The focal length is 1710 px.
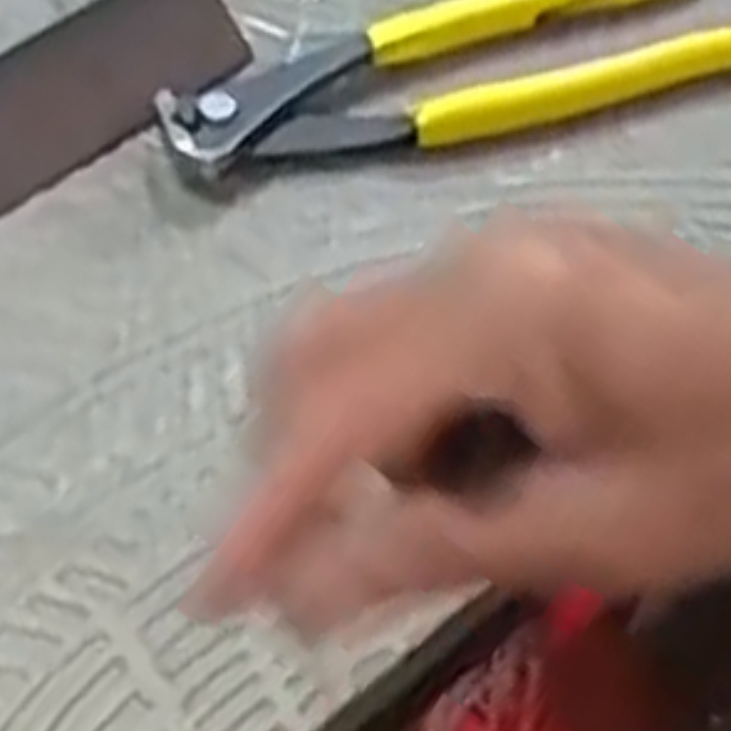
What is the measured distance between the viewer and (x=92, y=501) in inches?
15.00

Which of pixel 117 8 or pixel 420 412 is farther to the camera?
pixel 117 8

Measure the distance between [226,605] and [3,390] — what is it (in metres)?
0.131

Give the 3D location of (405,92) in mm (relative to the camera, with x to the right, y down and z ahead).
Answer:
(11, -74, 459)

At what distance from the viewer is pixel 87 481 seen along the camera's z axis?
15.10 inches

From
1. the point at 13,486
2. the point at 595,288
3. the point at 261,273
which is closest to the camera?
the point at 595,288

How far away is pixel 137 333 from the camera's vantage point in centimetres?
41.0

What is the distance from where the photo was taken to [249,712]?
1.145 ft

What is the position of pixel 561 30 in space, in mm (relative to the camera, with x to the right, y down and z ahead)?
(56, -95, 477)

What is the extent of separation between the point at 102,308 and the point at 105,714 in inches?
4.15

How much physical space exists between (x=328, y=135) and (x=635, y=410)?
0.203 metres

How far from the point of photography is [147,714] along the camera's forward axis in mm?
350

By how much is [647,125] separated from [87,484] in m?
0.178

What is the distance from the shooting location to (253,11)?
48.6cm

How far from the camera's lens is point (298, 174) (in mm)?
443

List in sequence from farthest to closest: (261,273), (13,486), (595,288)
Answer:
(261,273) > (13,486) > (595,288)

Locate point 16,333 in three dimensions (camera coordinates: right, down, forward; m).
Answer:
(-0.083, -0.008, 0.411)

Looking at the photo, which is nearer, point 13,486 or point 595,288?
point 595,288

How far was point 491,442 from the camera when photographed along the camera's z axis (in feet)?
0.914

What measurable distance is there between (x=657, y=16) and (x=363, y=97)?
0.092m

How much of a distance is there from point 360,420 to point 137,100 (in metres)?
0.195

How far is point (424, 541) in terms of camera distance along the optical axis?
281 millimetres

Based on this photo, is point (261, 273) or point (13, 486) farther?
point (261, 273)
